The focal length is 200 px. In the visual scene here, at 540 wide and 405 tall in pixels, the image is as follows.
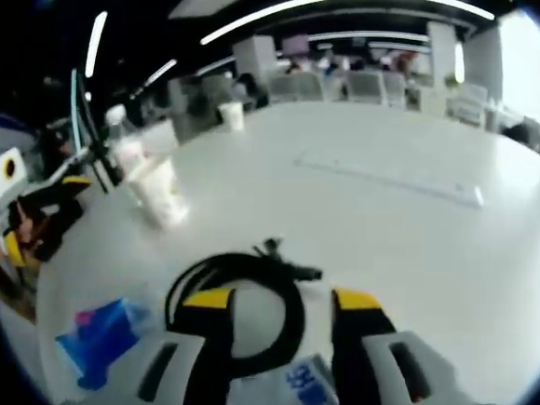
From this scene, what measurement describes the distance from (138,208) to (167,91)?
16.934 ft

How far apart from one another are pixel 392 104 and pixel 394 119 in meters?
1.845

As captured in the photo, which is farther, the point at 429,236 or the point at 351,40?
the point at 351,40

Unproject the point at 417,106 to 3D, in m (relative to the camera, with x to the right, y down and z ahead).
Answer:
(1.947, -1.291, 1.862)

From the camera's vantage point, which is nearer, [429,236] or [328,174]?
[429,236]

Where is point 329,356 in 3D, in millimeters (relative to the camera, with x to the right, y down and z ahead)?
(36, 97, 93)

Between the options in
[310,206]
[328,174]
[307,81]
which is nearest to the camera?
[310,206]

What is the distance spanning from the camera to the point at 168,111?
411.5 cm

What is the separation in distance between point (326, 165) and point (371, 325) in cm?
25.2

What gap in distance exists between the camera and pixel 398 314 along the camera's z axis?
0.102m

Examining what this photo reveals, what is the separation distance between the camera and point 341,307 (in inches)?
3.20

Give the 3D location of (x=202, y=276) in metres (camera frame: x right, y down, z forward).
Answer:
(-0.059, 0.063, 0.156)

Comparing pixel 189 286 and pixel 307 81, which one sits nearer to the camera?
pixel 189 286

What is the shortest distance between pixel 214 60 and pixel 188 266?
17.883 feet

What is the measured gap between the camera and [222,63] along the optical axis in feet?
13.244

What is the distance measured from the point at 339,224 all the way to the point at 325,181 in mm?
85

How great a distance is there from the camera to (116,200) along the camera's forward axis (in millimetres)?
362

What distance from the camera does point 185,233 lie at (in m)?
0.222

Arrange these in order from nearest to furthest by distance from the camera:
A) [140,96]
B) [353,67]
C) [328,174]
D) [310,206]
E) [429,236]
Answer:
[429,236] → [310,206] → [328,174] → [353,67] → [140,96]

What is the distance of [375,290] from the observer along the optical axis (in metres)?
0.123

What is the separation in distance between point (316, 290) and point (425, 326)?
0.091m

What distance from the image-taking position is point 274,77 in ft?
7.582

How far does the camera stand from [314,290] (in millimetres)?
137
